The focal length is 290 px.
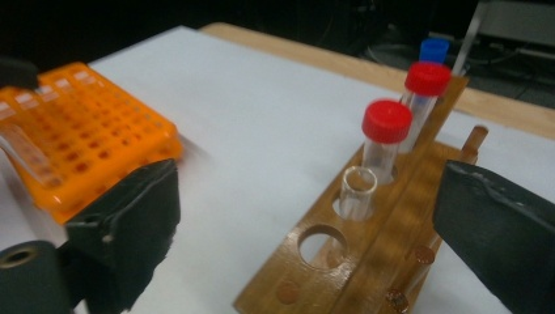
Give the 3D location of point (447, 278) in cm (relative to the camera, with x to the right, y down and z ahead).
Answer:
(12.0, 8.6, 20.0)

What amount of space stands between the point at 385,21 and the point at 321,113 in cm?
193.6

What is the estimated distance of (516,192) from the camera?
66mm

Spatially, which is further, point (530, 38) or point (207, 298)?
point (530, 38)

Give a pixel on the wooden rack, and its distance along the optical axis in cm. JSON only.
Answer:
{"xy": [367, 250], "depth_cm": 13.3}

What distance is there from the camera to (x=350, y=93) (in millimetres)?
379

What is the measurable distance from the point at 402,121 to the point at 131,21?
1.245 m

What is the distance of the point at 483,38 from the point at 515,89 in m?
0.481

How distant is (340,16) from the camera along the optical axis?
144.4cm

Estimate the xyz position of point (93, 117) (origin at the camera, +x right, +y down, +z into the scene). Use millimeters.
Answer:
(-192, -41, 296)

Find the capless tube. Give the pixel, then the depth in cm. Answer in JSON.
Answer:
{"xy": [359, 192], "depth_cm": 12.6}

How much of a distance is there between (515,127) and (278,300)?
371 mm

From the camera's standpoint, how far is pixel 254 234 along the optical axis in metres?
0.237

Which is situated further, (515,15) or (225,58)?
(515,15)

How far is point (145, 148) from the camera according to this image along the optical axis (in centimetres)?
25.7

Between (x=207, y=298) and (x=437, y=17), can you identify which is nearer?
(x=207, y=298)

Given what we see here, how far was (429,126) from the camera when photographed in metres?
0.190

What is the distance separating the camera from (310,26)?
4.978ft

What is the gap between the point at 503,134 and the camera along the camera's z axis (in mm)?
302
